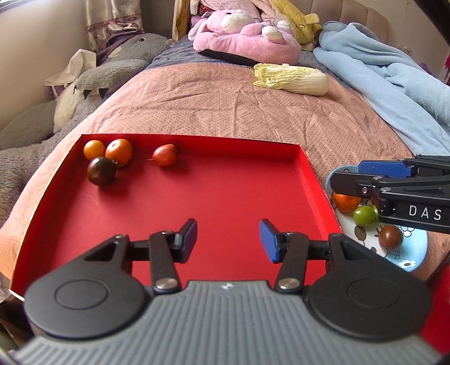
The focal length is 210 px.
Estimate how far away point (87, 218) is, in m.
0.198
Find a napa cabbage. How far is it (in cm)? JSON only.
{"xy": [292, 78], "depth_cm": 48.6}
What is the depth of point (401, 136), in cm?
42.7
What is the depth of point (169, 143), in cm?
27.9
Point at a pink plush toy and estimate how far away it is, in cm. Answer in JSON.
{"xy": [241, 36], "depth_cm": 56.3}
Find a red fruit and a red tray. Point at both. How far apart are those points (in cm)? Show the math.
Red fruit: pixel (164, 154), depth: about 25.7 cm
Red tray: pixel (225, 196), depth: about 25.5 cm
Offset across the image: about 9.2 cm
Depth offset = 25.7 - 25.5 = 0.2 cm
Distance = sqrt(offset across the image^2 + depth offset^2) = sqrt(9.2^2 + 0.2^2) = 9.2 cm
